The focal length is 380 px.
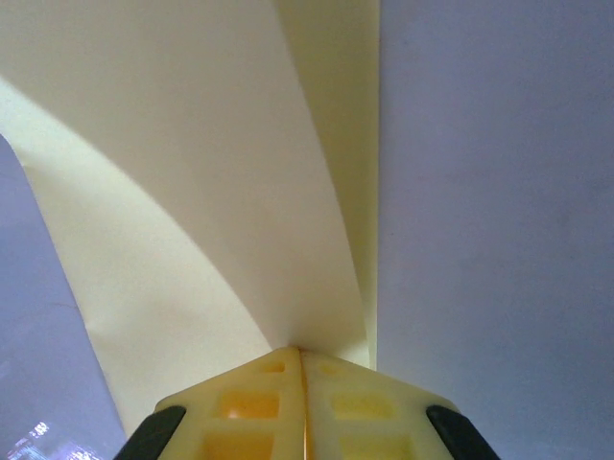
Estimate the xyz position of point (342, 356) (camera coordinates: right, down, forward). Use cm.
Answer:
(0.8, 2.7, 7.9)

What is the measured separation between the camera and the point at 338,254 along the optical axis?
0.225 feet

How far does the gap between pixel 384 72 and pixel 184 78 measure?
39 mm

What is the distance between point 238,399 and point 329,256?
0.106ft

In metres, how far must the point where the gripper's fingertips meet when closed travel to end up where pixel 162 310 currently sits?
0.044

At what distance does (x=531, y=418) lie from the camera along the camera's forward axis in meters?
0.061

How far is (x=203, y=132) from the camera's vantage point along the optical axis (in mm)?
72

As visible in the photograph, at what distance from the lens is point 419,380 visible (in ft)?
0.222

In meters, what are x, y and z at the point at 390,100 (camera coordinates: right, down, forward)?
(0.011, -0.017, 0.049)

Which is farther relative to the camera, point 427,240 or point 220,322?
point 220,322

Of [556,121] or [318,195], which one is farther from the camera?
[318,195]

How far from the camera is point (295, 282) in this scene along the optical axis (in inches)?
3.01

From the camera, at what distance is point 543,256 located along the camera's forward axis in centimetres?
4.8

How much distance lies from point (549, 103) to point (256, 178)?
0.046m

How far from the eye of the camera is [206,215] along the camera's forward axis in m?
0.080

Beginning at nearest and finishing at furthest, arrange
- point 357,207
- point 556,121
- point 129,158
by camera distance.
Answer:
point 556,121 < point 357,207 < point 129,158

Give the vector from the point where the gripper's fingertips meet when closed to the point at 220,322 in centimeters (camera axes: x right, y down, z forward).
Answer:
(-2.3, -1.0, 0.1)

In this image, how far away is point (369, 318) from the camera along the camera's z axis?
0.072 meters

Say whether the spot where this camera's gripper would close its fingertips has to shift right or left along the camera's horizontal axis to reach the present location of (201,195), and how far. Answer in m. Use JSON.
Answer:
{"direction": "left", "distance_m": 0.023}

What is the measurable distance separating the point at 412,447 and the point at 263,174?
0.051 meters

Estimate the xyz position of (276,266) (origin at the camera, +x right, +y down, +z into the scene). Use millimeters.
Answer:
(-6, 8, 77)

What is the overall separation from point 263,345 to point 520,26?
79 millimetres

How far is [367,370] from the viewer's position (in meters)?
0.077

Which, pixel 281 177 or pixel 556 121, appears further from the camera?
pixel 281 177

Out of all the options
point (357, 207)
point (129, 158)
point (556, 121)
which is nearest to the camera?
point (556, 121)

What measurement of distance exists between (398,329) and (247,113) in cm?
4.5
